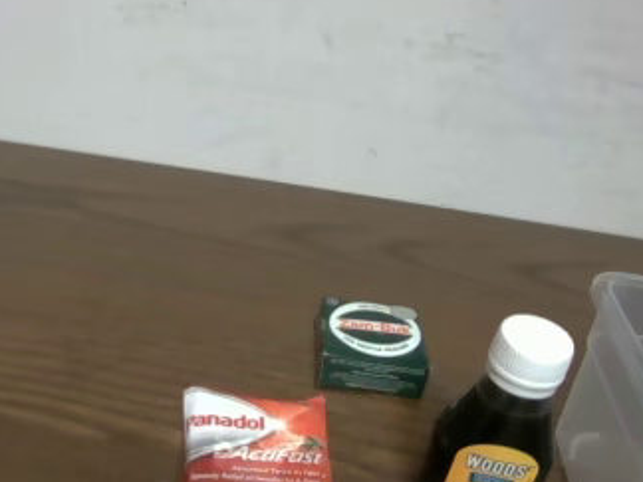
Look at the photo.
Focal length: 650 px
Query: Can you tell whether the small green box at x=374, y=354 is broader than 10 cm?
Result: no
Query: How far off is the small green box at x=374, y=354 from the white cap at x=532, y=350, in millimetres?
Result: ~138 mm
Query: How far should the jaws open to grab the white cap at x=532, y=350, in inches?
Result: ~1.1 in
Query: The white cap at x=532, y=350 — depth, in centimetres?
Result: ~23.9 cm
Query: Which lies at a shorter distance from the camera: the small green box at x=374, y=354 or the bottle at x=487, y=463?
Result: the bottle
